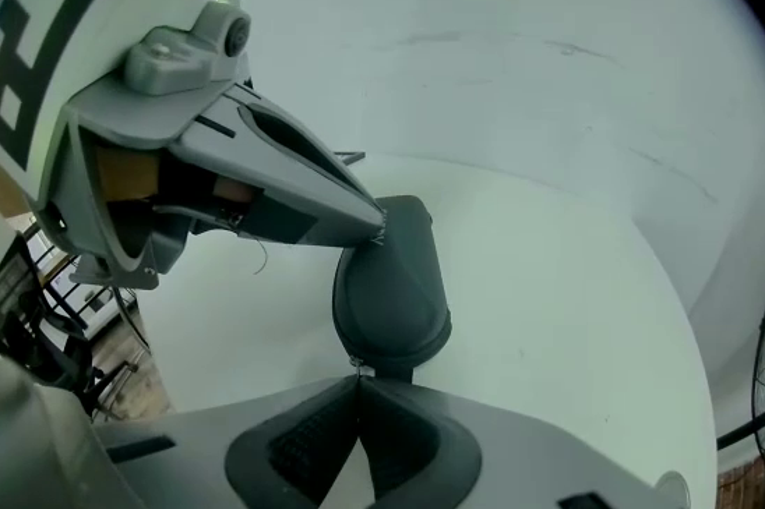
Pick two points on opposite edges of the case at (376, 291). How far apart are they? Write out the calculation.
Physical span ≈ 6.3 cm
Edge pixels: (332, 301), (441, 279)
Span in the image = √((441 − 332)² + (301 − 279)²) = 111 px
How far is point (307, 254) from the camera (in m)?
0.225
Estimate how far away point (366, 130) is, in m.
0.500
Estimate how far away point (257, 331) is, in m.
0.158
